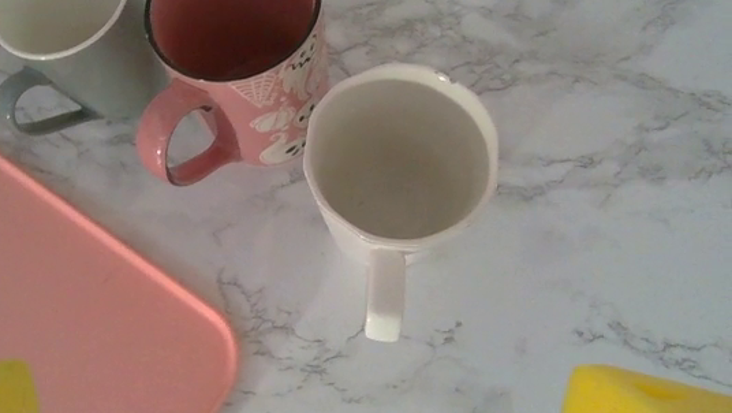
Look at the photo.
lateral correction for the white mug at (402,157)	right 2.3 in
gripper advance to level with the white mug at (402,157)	8.9 in
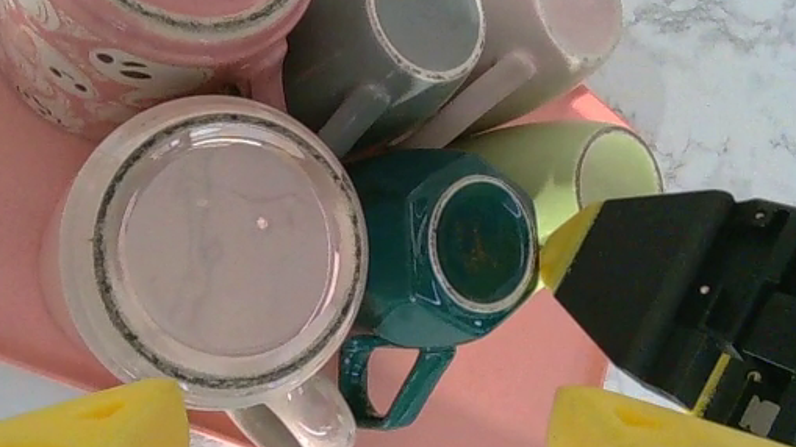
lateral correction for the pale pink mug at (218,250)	left 1.6 in
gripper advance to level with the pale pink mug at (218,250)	2.6 in
